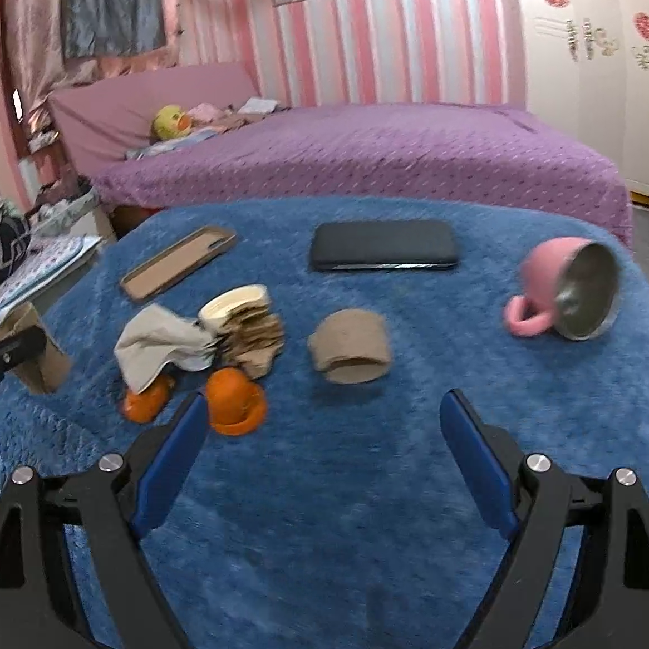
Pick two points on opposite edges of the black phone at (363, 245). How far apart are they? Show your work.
Real size ≈ 15.5 cm
Opposite edges: (310, 246), (458, 244)
Size in the image = √((458 - 310)² + (246 - 244)²) = 148 px
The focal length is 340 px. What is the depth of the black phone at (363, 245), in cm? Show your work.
Distance from the camera = focal length · real size / size in the image = 340 · 15.5 / 148 = 35.6 cm
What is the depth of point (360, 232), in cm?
36.9
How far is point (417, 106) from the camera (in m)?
1.92
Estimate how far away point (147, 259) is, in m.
0.41
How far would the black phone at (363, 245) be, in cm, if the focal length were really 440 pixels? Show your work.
Distance from the camera = focal length · real size / size in the image = 440 · 15.5 / 148 = 46.1 cm
